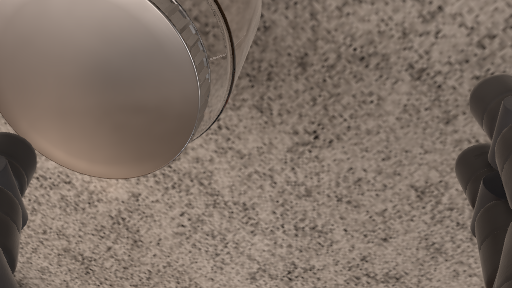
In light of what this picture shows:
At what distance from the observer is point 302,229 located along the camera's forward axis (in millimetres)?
387

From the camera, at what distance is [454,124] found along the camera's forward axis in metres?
0.317

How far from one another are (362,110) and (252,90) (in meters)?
0.087

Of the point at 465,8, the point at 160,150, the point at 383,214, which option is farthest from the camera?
the point at 383,214

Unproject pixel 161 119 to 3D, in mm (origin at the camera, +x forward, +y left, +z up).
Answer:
(158, 36, 9)

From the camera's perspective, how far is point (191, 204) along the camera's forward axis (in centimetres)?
38.6

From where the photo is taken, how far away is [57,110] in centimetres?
16.1

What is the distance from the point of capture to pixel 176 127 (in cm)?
15.9

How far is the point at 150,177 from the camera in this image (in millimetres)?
375

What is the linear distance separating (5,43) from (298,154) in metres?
0.238

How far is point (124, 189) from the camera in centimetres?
38.6

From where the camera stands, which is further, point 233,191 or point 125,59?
point 233,191

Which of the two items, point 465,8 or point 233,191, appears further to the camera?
point 233,191

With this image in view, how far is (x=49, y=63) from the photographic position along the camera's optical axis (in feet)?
0.496

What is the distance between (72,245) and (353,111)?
1.042 ft

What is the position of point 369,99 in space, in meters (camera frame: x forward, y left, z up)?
(0.315, -0.086, 0.034)

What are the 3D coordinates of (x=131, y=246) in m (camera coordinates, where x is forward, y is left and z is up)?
(0.423, 0.127, -0.105)

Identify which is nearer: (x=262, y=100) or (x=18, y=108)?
(x=18, y=108)

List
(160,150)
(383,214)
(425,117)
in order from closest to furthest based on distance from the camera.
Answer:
1. (160,150)
2. (425,117)
3. (383,214)

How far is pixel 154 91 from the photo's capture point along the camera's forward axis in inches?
5.99

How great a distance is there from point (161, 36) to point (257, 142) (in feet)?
0.685

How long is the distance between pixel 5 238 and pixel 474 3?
293 mm
